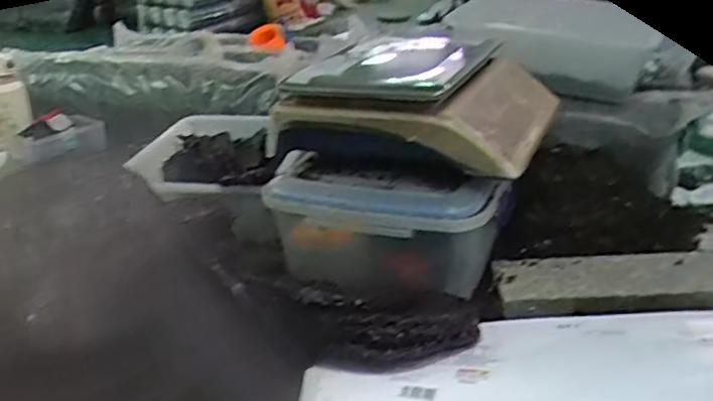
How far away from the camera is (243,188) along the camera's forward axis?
94.3cm

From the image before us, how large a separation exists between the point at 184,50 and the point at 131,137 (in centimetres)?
28.2

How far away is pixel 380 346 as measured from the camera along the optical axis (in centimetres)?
64.9

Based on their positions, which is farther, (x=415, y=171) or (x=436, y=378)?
(x=415, y=171)

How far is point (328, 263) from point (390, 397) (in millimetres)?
279

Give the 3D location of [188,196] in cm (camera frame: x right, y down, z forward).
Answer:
(-24.1, -0.5, 96.1)

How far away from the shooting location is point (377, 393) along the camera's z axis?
63.7 cm

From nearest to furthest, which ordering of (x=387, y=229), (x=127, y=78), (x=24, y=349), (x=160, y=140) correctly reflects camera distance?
(x=24, y=349) < (x=387, y=229) < (x=160, y=140) < (x=127, y=78)

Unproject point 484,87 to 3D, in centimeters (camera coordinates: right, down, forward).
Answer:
(17.7, -15.6, 92.4)

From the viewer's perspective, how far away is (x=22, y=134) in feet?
4.737

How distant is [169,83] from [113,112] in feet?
0.493

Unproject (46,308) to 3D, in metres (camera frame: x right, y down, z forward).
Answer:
(-0.291, 0.102, 0.629)

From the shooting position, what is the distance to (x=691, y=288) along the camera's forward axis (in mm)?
888

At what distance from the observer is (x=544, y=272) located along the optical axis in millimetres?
897

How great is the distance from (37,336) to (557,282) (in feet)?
2.009

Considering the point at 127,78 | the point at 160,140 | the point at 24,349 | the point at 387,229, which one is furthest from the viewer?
the point at 127,78

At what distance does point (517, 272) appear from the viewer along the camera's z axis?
0.895 metres

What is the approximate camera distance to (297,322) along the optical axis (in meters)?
0.669

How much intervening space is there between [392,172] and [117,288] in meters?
0.388

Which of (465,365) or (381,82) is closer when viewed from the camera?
(465,365)

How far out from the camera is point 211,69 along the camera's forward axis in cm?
146.7

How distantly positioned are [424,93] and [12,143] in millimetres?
1007

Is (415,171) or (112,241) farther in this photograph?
(415,171)
